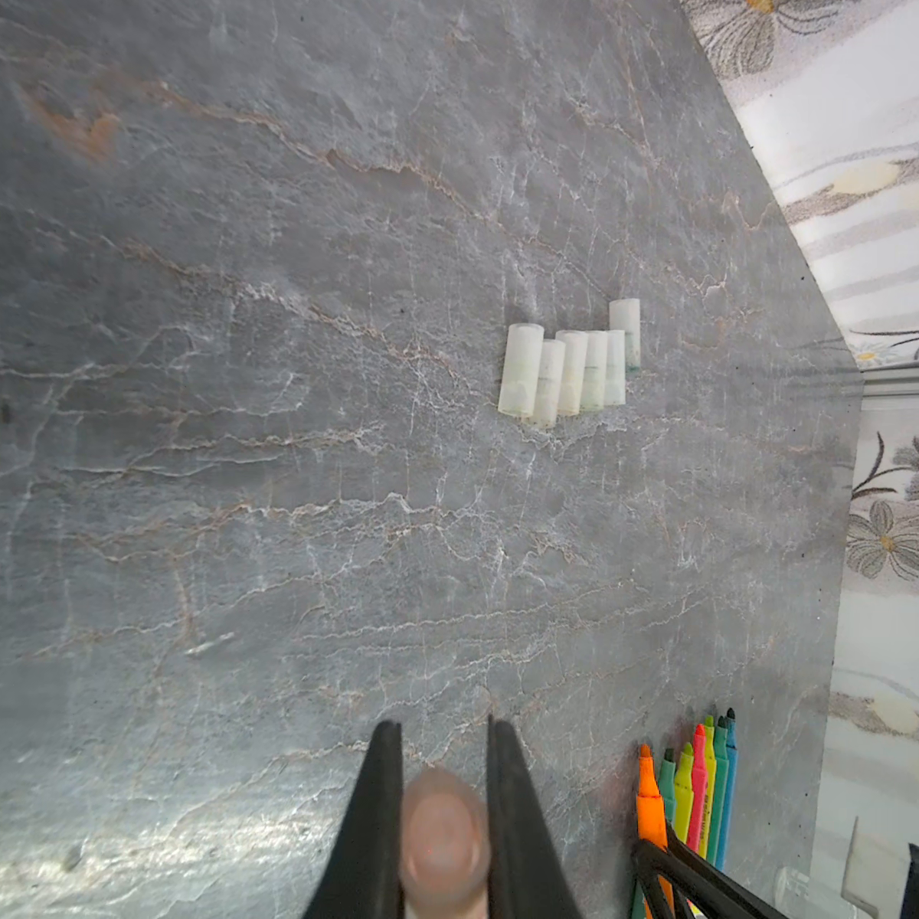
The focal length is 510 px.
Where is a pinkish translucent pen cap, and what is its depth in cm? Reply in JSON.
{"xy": [442, 818], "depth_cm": 7.0}
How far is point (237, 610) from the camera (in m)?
0.153
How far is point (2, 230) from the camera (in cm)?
11.6
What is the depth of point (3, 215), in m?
0.115
